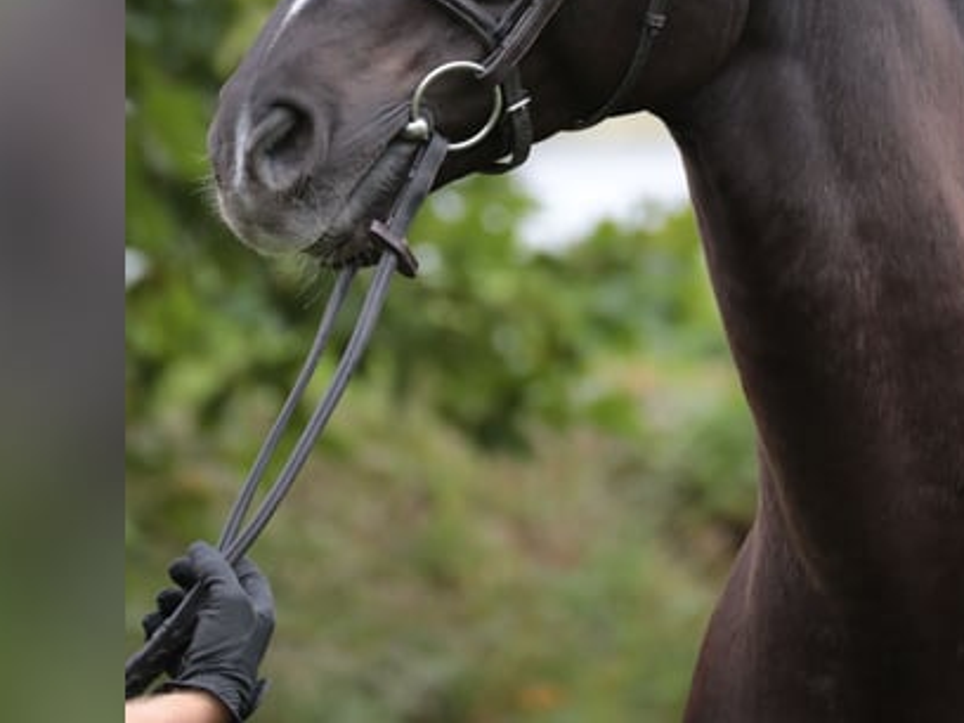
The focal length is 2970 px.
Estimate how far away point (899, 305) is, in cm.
240.5
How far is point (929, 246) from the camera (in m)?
2.417
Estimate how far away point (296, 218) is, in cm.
229.6
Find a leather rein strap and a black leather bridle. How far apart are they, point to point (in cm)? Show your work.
Leather rein strap: at (315, 428), depth ≈ 219.3 cm
Black leather bridle: at (485, 72), depth ≈ 233.2 cm
Difference across the image ≈ 28.9 cm
Depth difference = 233.2 - 219.3 = 13.9 cm
Straight-line distance = √(difference across the image² + depth difference²) = √(28.9² + 13.9²) = 32.1 cm
